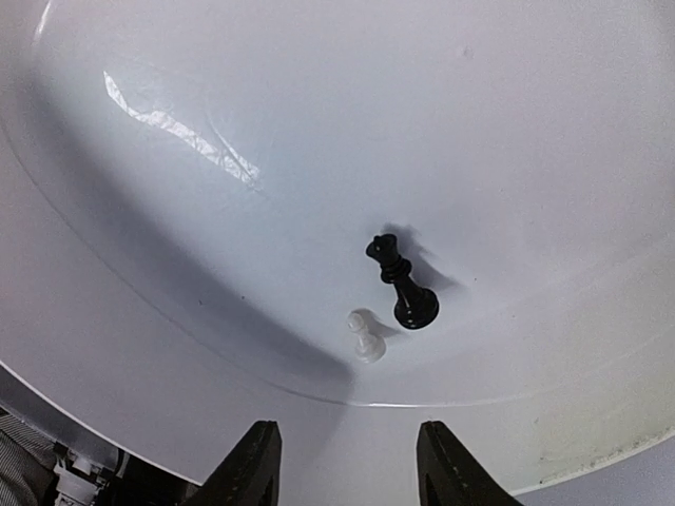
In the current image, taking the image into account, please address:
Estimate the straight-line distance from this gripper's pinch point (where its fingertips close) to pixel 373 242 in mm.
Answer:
68

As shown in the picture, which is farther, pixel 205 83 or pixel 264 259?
pixel 264 259

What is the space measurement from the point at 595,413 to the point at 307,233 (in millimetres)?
142

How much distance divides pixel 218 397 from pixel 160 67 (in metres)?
0.140

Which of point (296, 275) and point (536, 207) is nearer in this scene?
point (536, 207)

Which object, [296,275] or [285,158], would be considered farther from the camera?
[296,275]

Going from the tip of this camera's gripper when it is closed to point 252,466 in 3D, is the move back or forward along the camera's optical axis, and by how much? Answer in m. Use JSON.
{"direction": "back", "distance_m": 0.023}

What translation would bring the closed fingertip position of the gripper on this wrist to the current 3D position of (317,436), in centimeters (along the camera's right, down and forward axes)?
(-1.5, 4.2, 7.5)

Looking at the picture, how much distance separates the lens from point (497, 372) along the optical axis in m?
0.151

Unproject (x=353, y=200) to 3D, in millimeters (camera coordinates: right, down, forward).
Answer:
(4, -17, 125)

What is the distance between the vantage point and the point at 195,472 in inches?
5.11

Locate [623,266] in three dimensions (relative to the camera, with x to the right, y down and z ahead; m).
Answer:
(0.128, 0.007, 0.129)

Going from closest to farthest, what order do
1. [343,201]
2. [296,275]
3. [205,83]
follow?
[205,83] < [343,201] < [296,275]

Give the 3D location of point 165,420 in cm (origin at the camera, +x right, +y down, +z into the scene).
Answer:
(-7.7, 7.3, 13.0)

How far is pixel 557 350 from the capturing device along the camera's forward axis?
139 mm

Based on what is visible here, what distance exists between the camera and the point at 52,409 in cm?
35.5

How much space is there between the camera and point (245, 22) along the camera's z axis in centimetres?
8.9

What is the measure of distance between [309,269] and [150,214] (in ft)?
0.233

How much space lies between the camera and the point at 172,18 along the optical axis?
0.285 feet

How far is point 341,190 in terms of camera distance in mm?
123

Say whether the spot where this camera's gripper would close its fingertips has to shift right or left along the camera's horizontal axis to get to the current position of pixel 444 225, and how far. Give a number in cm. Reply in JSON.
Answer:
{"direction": "right", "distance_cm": 3.6}

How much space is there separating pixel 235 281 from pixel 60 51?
124 millimetres

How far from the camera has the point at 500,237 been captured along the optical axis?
0.130m

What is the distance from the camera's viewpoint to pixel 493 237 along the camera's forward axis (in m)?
0.130

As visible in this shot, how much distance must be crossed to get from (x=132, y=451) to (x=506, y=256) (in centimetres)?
17.6

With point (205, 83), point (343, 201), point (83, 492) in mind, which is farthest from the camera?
point (83, 492)

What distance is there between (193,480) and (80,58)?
179mm
